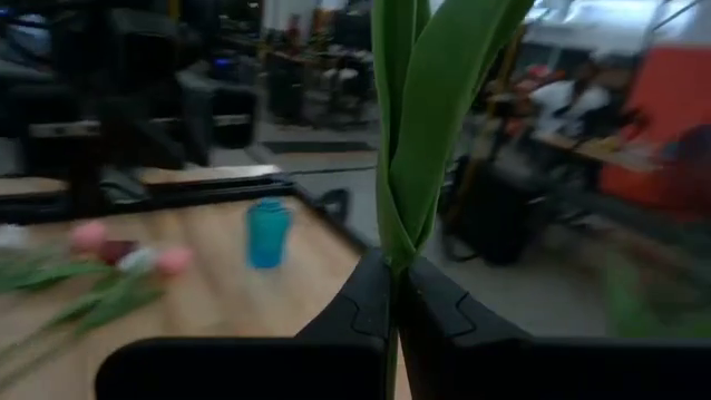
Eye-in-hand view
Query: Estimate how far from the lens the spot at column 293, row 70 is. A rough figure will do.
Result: 4.8 metres
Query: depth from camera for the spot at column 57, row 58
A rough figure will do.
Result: 0.3 metres
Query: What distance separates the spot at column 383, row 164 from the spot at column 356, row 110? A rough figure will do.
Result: 5.3 metres
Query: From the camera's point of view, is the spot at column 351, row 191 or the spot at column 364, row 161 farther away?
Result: The spot at column 364, row 161
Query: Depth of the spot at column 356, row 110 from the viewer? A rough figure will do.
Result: 5.2 metres
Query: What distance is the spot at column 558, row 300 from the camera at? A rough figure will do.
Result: 2.1 metres
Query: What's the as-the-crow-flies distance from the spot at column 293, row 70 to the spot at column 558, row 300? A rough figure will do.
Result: 4.1 metres
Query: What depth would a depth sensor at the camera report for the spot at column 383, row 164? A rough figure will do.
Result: 0.1 metres
